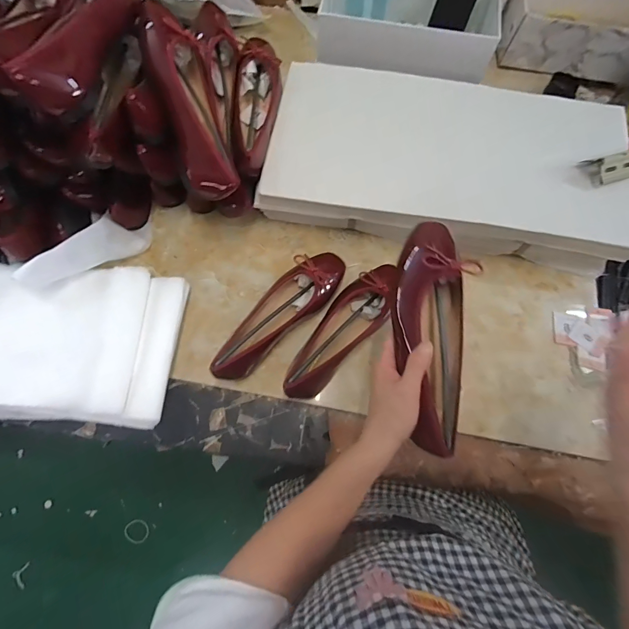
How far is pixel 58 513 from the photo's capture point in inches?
42.75

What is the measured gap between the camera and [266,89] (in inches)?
21.61

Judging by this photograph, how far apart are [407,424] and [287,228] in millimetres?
364

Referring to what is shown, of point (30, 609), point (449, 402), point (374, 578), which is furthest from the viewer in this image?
point (30, 609)

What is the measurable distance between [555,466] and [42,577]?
137.5cm

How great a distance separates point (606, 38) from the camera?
0.647m

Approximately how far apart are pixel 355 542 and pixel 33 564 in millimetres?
1204

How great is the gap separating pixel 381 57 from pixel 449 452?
67.1 centimetres

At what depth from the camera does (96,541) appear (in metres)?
1.056

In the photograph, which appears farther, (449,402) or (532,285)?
(532,285)

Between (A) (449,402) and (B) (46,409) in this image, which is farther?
(B) (46,409)

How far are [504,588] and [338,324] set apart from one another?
0.318 meters

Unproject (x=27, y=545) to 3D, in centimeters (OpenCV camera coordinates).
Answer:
(-86.1, 69.6, 106.8)

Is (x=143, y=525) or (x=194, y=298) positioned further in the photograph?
(x=143, y=525)

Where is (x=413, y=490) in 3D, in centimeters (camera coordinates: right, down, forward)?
(13.9, 24.8, 50.0)

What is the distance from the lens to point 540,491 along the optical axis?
0.464 meters

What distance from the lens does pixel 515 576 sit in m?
0.294

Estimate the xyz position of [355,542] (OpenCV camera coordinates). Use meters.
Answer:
(0.045, 0.251, 0.390)

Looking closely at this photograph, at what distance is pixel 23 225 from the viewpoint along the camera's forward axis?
50.6cm

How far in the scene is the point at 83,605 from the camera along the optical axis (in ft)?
3.316

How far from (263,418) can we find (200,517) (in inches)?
32.35

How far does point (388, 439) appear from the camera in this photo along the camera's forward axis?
0.354 meters

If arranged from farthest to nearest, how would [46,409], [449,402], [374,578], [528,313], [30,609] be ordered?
[30,609]
[528,313]
[46,409]
[449,402]
[374,578]
